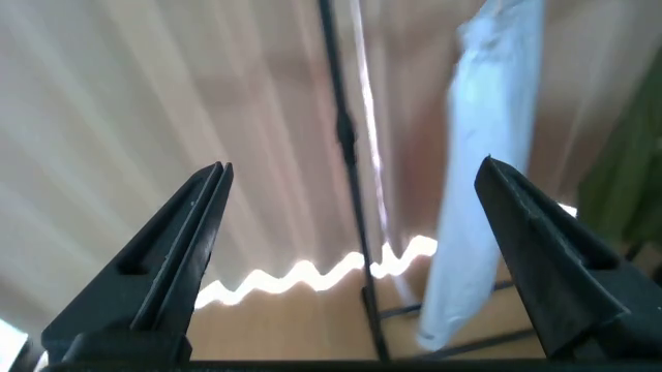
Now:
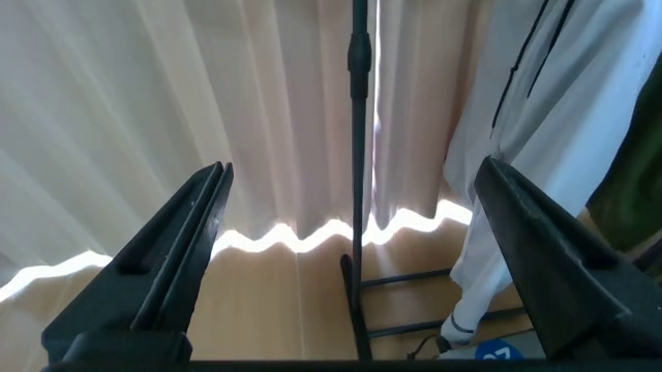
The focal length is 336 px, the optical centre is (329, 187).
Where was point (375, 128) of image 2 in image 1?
[378, 167]
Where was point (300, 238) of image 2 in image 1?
[321, 273]
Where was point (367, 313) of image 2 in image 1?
[391, 344]
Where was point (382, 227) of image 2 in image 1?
[398, 257]
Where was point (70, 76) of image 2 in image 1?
[104, 158]
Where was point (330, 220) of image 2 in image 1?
[347, 255]
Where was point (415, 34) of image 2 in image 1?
[402, 84]
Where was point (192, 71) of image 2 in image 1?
[206, 141]
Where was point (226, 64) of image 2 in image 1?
[234, 132]
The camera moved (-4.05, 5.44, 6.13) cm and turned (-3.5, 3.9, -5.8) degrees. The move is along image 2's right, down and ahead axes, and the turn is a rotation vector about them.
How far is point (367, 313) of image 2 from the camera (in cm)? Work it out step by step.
In image 1: (391, 344)
Lens distortion: small
Corrected for the turn = (391, 344) rotated by (3.5, -3.9, 5.8) degrees = (352, 323)
Disparity in x = 352 − 367 = -15 px
Pixels from centre = 352 − 329 = 23 px
Depth = (focal length × move right − pixels from centre × move ahead) ÷ disparity = (336 × (-4.05) − 23 × 6.13) ÷ (-15) = (-1360.8 − 140.99) ÷ (-15) = -1501.79 ÷ (-15) = 100.1 cm
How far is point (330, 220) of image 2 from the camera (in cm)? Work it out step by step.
In image 1: (347, 255)
Lens distortion: small
Corrected for the turn = (347, 255) rotated by (3.5, -3.9, 5.8) degrees = (318, 234)
Disparity in y = 234 − 220 = 14 px
Pixels from centre = 234 − 187 = 47 px
Depth = (focal length × move down − pixels from centre × move ahead) ÷ disparity = (336 × 5.44 − 47 × 6.13) ÷ 14 = (1827.84 − 288.11) ÷ 14 = 1539.73 ÷ 14 = 110.0 cm
